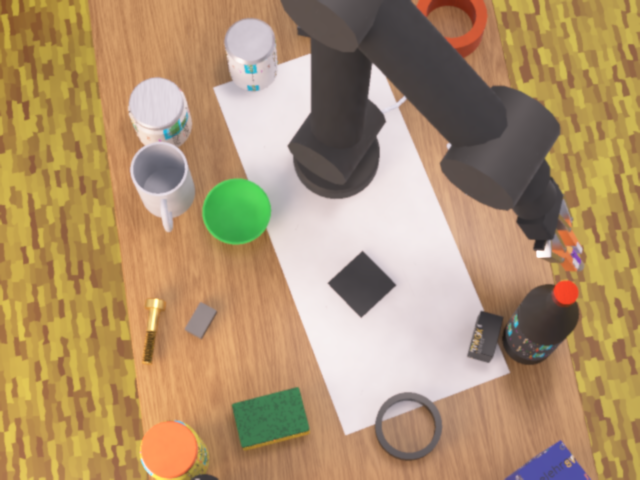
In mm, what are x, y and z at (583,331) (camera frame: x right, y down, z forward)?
(563, 195, 2707)

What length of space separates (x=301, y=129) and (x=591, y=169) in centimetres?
120.1

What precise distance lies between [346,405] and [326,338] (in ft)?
0.333

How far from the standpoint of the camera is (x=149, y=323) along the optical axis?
182.5cm

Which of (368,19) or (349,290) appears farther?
(349,290)

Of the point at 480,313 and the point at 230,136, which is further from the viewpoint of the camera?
the point at 230,136

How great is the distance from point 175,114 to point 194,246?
0.198 m

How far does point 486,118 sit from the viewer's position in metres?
1.413

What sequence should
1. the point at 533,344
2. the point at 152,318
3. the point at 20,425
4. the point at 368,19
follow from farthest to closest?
the point at 20,425, the point at 152,318, the point at 533,344, the point at 368,19

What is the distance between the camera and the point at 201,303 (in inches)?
72.43

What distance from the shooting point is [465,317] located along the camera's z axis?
1.847 metres

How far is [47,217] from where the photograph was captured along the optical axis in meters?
2.780

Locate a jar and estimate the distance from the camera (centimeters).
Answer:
[173,452], 165.4 centimeters

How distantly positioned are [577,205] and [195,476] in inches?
55.11

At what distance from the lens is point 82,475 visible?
2.630 metres

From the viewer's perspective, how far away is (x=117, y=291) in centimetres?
273.4

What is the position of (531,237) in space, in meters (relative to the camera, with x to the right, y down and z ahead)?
(0.264, -0.003, 1.583)

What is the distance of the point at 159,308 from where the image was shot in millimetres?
1829

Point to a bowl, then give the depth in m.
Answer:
(236, 211), 1.887 m
